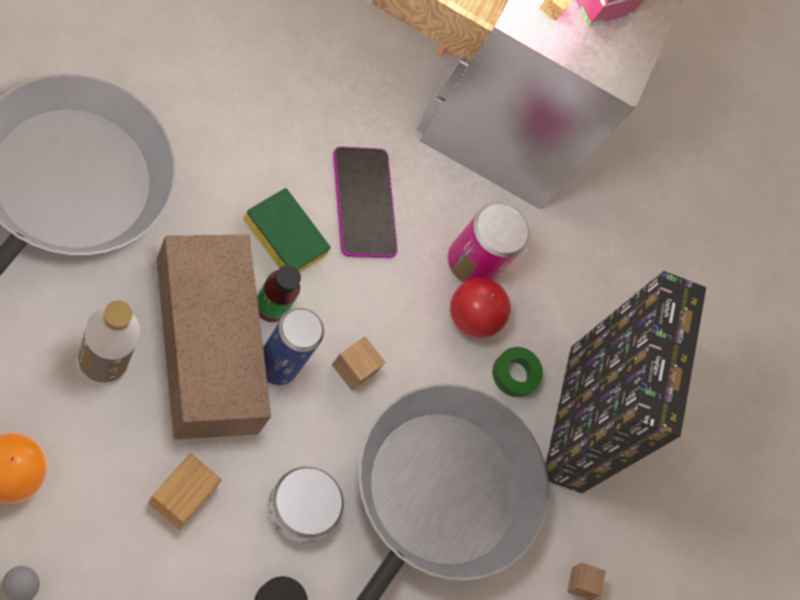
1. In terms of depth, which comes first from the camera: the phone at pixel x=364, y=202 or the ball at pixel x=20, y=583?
the ball
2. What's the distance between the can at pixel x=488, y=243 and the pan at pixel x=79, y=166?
~0.51 meters
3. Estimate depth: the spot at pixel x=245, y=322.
~1.65 meters
